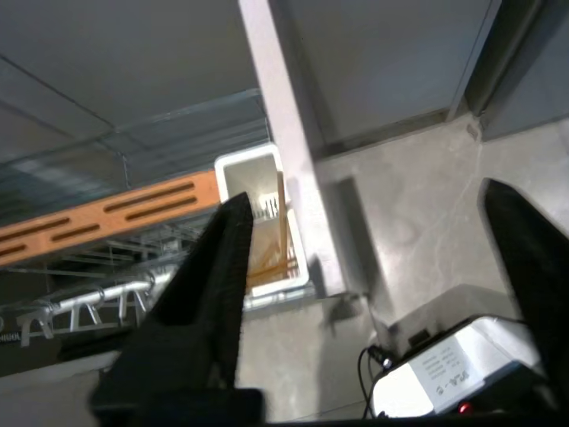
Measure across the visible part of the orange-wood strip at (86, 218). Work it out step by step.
Real size ≈ 4.5 cm
Endpoints: (83, 205), (92, 240)
Size in the image = √((92 - 83)² + (240 - 205)²) = 36 px
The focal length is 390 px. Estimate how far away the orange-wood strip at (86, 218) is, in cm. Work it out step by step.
Distance = focal length · real size / size in the image = 390 · 4.5 / 36 = 48.8 cm
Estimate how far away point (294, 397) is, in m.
0.933
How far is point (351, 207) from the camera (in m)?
0.990
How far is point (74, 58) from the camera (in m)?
0.474
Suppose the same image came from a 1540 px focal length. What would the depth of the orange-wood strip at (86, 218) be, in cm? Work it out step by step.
Distance = focal length · real size / size in the image = 1540 · 4.5 / 36 = 192.5 cm
